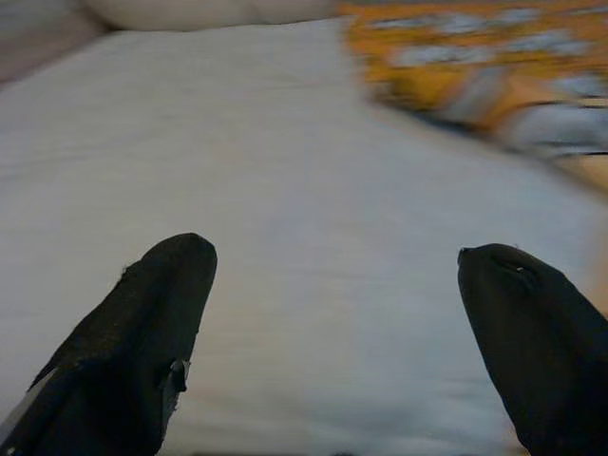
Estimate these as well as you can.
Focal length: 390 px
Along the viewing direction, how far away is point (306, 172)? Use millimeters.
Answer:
459 millimeters
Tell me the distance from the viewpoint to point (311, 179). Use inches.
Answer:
17.6 inches
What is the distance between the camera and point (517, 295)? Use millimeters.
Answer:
76 millimeters
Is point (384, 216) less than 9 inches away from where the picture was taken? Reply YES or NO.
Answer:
NO
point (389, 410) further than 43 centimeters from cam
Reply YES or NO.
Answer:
NO
